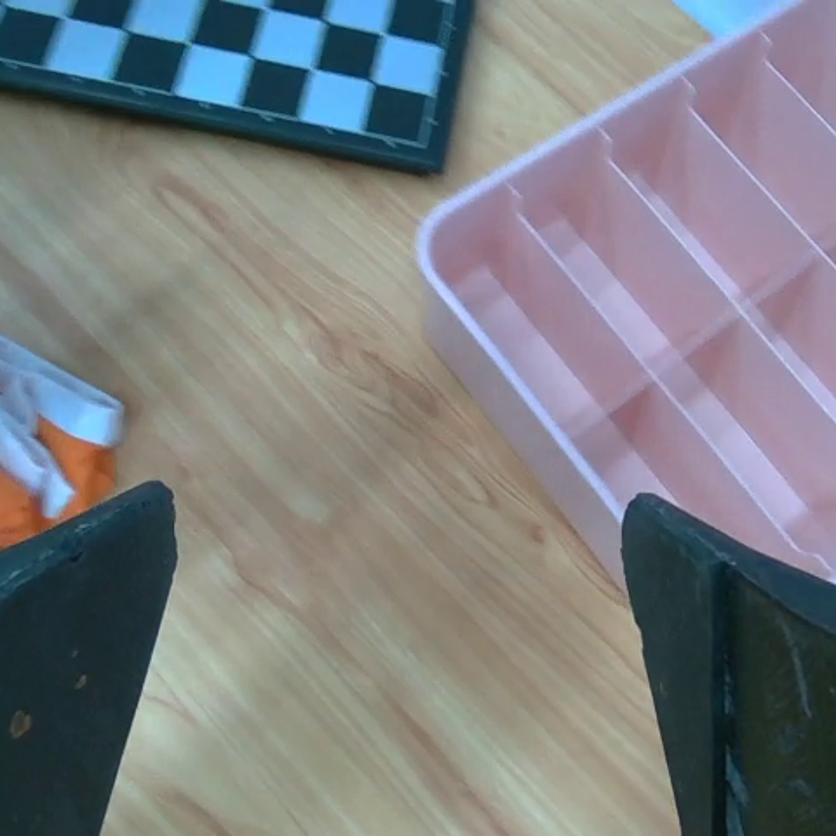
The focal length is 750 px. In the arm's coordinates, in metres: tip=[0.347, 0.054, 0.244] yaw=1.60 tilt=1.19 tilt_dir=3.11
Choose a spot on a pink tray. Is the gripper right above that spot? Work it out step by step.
Pink tray: pixel (775, 286)
Where the gripper would land: (355, 593)
Offset right in the image ≈ 0.216 m
Offset up in the image ≈ 0.154 m
Image right, in the arm's axes = (cos(yaw), sin(yaw)) = (cos(1.60), sin(1.60)) = (-0.029, 1.000)
Image up, in the arm's axes = (-sin(yaw), cos(yaw)) = (-1.000, -0.029)
Move = offset right × image right + offset up × image up = 0.216 × (-0.029, 1.000) + 0.154 × (-1.000, -0.029) = (-0.160, 0.212) m
Goal = tip + move = (0.347, 0.054) + (-0.160, 0.212) = (0.187, 0.266) m
Distance to move = √((-0.160)² + 0.212²) = 0.266 m
Lined up (within 0.02 m)? 0.266 ≥ 0.02, so no
